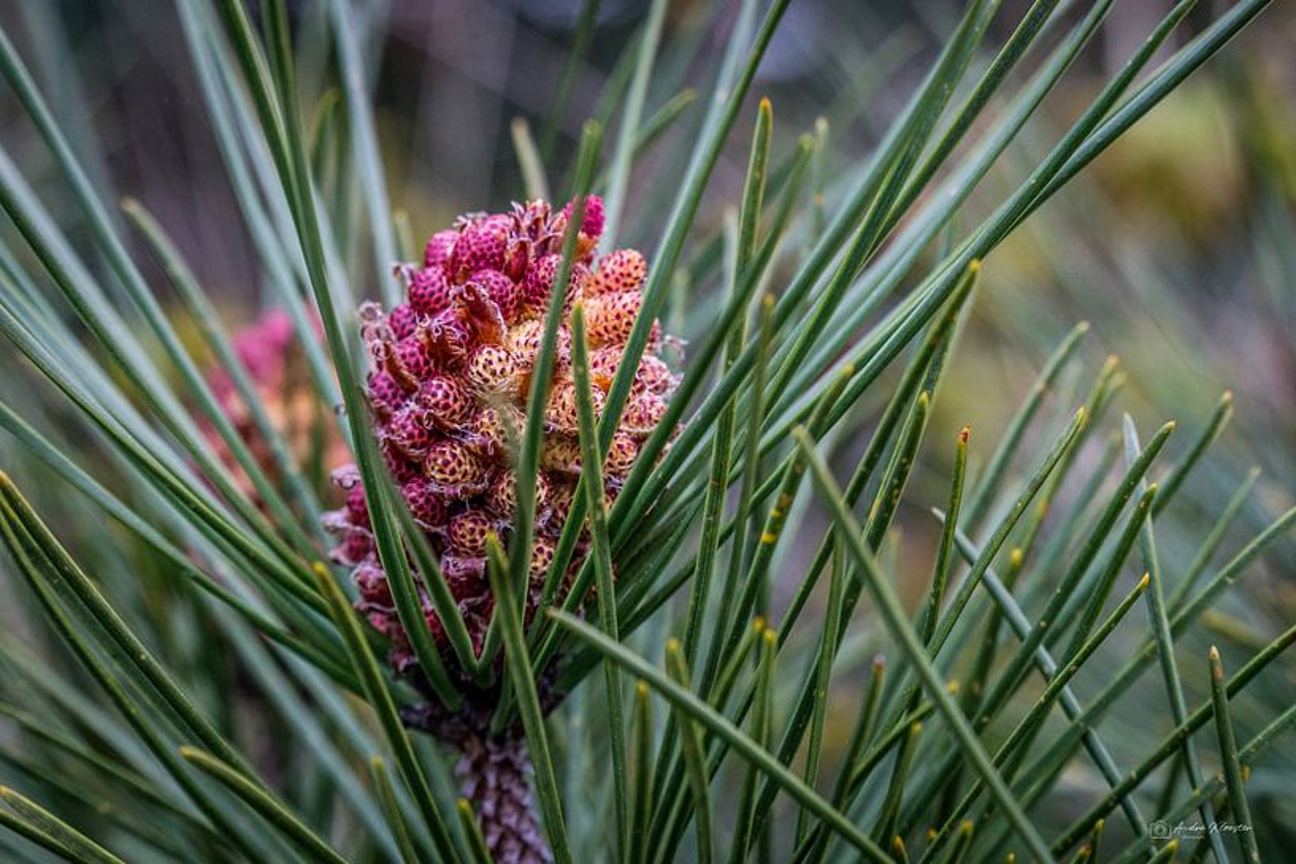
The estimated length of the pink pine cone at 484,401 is 0.05 metres.
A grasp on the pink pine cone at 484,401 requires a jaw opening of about 0.03 metres.
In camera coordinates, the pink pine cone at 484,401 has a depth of 0.15 metres.
